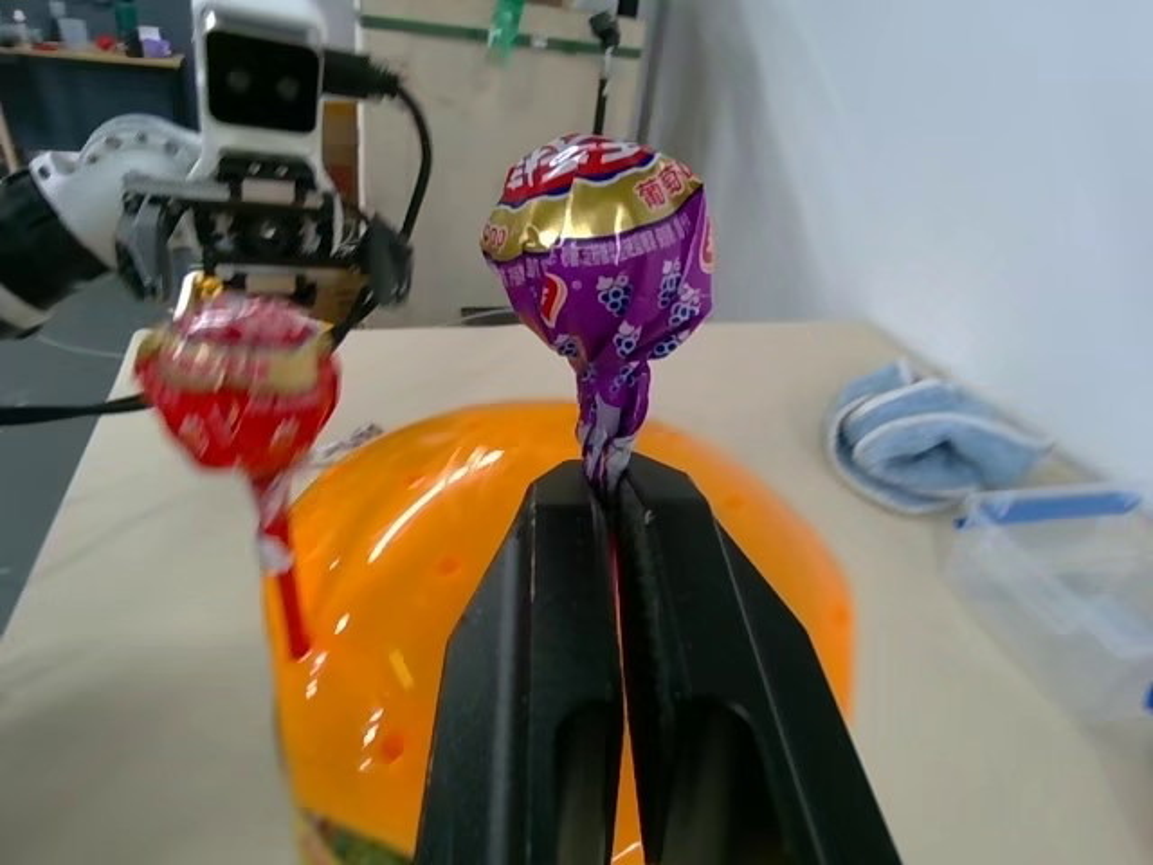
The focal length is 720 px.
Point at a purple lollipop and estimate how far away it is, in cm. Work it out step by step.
Position in the image: (599, 245)
Opposite edges: (539, 338), (712, 257)
Size in the image = √((712 - 539)² + (338 - 257)²) = 191 px
Actual size ≈ 2.5 cm
Depth = focal length × actual size / size in the image = 720 × 2.5 / 191 = 9.4 cm
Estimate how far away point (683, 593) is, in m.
0.07
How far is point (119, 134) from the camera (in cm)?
30.5
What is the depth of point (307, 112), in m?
0.26
